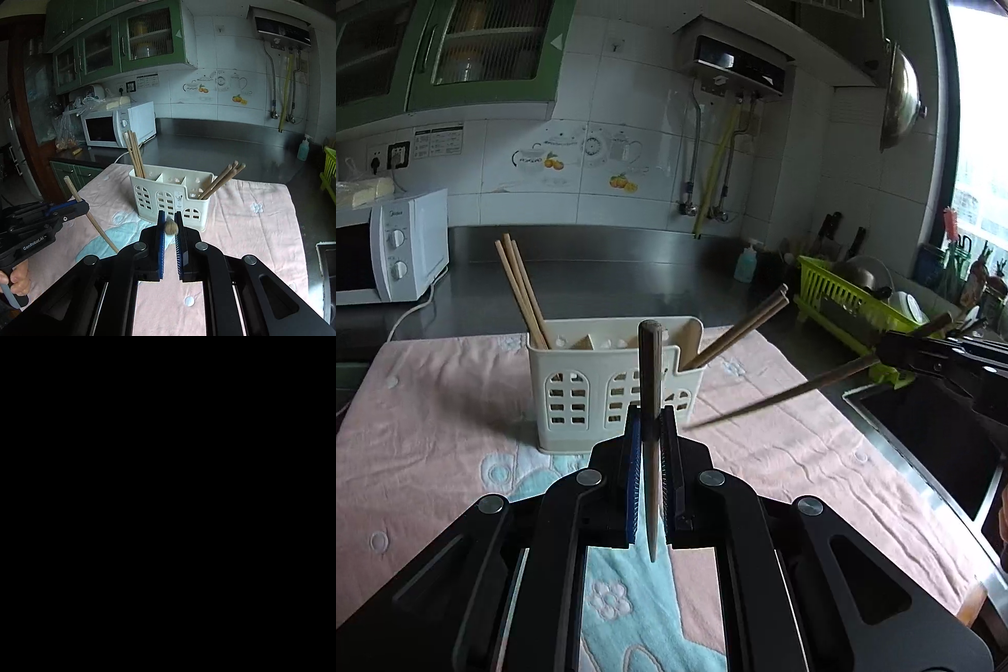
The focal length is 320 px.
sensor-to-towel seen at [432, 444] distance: 0.286m.
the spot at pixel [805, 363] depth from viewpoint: 0.661m.
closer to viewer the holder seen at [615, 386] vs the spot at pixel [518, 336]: The holder seen at [615, 386].
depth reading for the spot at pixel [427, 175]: 0.686m.
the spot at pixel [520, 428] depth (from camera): 0.353m.
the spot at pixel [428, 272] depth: 0.623m.
